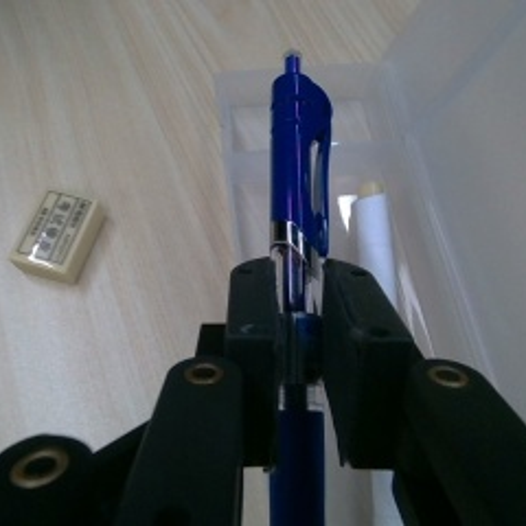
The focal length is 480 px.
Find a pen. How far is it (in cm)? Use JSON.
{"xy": [296, 141], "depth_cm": 10.2}
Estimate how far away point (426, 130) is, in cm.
18.1
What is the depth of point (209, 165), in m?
0.20
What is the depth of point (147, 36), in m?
0.23
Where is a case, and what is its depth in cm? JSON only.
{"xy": [496, 198], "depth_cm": 15.0}
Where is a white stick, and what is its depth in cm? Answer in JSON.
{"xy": [373, 235], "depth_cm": 17.9}
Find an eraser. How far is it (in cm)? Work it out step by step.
Pixel: (58, 235)
Edge pixels: (40, 275), (76, 197)
Span in the image = sqrt((76 - 40)**2 + (275 - 197)**2) = 86 px
Real span ~ 3.2 cm
Distance from the camera = focal length * real span / span in the image = 480 * 3.2 / 86 = 17.9 cm
